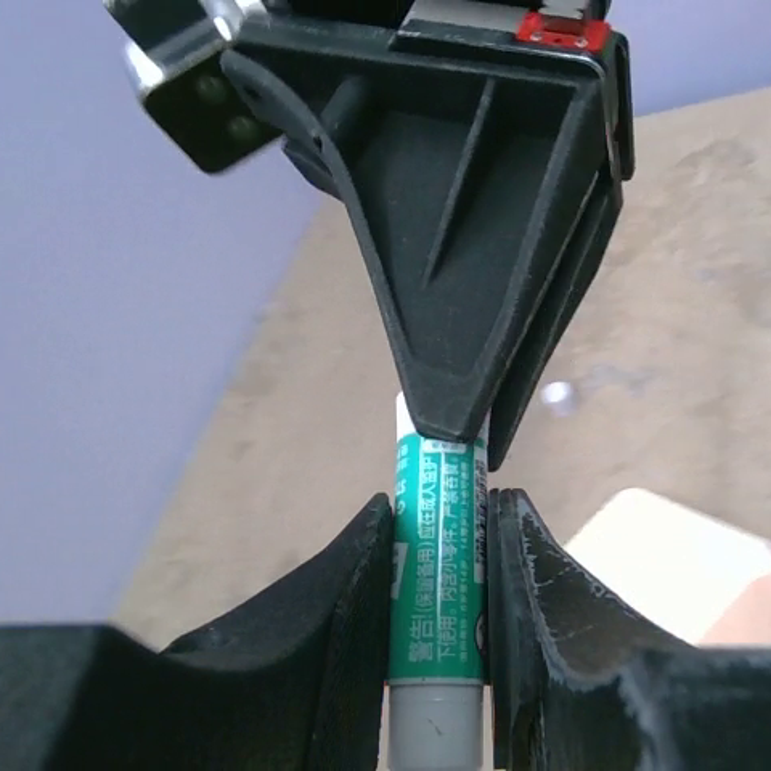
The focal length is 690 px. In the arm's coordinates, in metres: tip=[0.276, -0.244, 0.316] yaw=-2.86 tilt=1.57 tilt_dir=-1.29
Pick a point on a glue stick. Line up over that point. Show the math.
Glue stick: pixel (436, 675)
Spot straight below the gripper: (453, 504)
Offset right in the picture ≈ 0.001 m
Offset up in the picture ≈ -0.039 m
Picture right, in the arm's axes = (cos(yaw), sin(yaw)) = (cos(-2.86), sin(-2.86)) = (-0.961, -0.278)
Picture up, in the arm's axes = (-sin(yaw), cos(yaw)) = (0.278, -0.961)
Move = offset right × picture right + offset up × picture up = 0.001 × (-0.961, -0.278) + (-0.039) × (0.278, -0.961) = (-0.012, 0.037) m
New position = tip + move = (0.276, -0.244) + (-0.012, 0.037) = (0.264, -0.207) m
Length of the move = √((-0.012)² + 0.037²) = 0.039 m
Lined up already (within 0.02 m)? 0.039 ≥ 0.02, so no
